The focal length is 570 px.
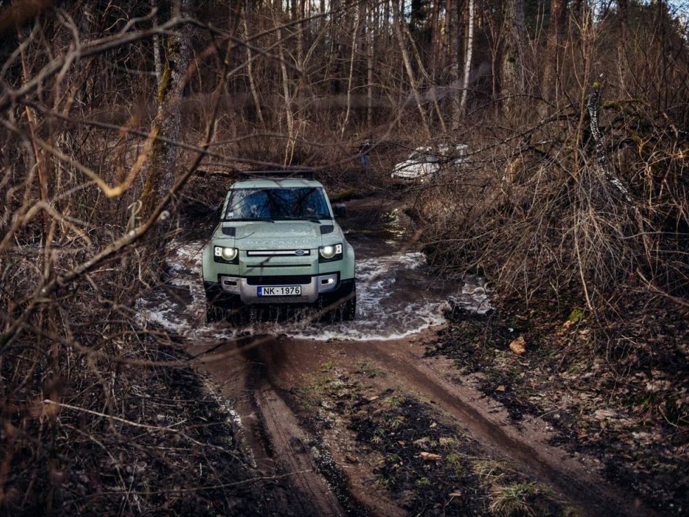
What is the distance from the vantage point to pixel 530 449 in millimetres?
4512

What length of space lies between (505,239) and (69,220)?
5.69 meters

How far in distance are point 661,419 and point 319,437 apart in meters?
2.83

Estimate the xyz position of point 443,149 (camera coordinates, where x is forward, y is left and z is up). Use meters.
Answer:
(8.86, -1.53, 1.69)

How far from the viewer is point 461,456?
438 cm

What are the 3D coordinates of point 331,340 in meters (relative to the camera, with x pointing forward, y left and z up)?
(6.96, 0.16, -1.00)

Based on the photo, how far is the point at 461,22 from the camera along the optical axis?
95.6 feet

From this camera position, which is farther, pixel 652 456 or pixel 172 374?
pixel 172 374

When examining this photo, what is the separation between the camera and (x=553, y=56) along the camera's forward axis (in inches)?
310

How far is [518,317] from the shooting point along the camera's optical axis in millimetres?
7325

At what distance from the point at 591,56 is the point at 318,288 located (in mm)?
4354

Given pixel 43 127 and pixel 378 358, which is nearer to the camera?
pixel 43 127

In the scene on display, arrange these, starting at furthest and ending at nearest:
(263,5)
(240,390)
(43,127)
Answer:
(263,5)
(240,390)
(43,127)

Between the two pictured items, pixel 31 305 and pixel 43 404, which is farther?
pixel 43 404

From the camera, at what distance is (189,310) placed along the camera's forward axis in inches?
316

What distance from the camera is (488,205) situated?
7.87 metres

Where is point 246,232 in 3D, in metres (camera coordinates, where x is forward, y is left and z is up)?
(7.17, 1.23, 0.32)

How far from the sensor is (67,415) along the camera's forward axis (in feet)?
11.8

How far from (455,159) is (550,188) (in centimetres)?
169

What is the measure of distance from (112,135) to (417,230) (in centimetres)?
674

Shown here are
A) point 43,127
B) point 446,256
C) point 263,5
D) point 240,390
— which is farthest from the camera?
point 263,5

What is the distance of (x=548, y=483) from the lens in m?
4.03

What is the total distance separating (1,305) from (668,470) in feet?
15.6
